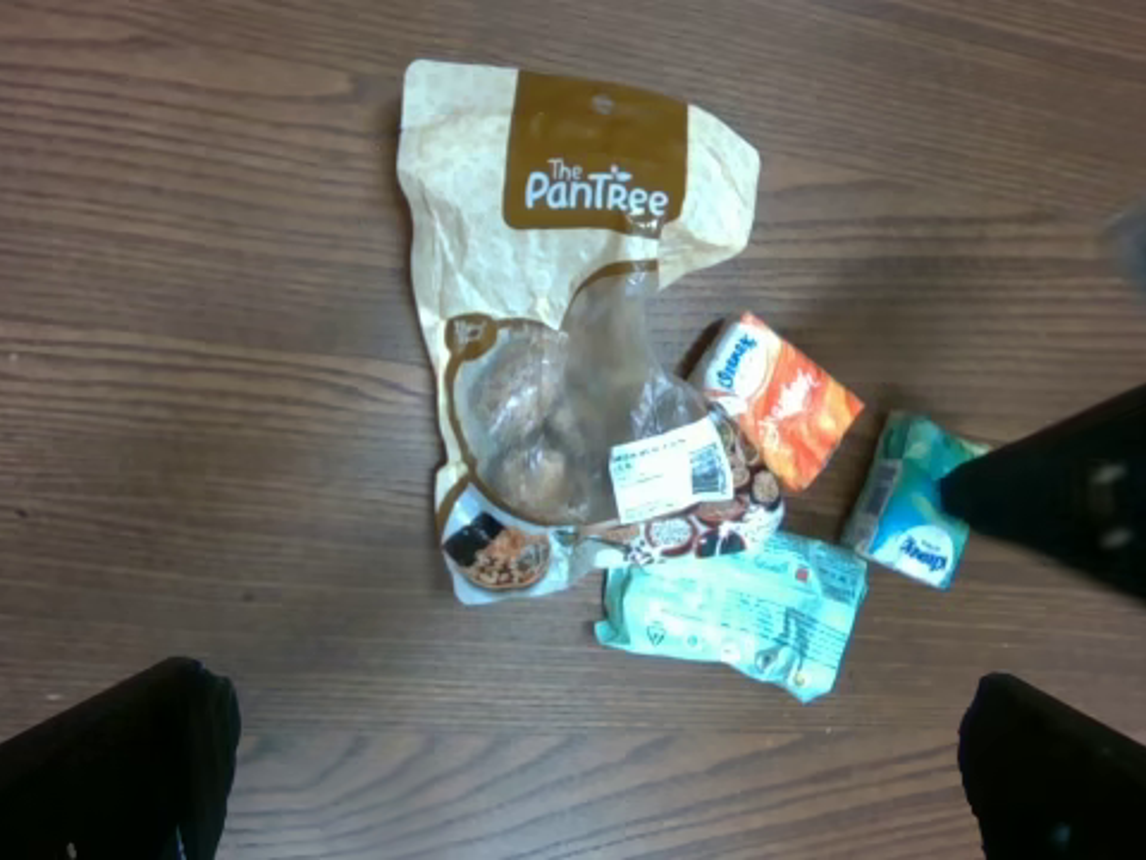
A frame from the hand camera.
How long does the white barcode label located at <669, 469> measure from end to end? Give it in centimeters. Digits only.
4.6
Next: the tan Pantree pouch located at <578, 182> or the orange packet located at <791, 407>, which is closer to the camera?
tan Pantree pouch
How far from the orange packet located at <791, 407> is the tan Pantree pouch located at <578, 182>? Give it in centimeters. Digits only.
14.0
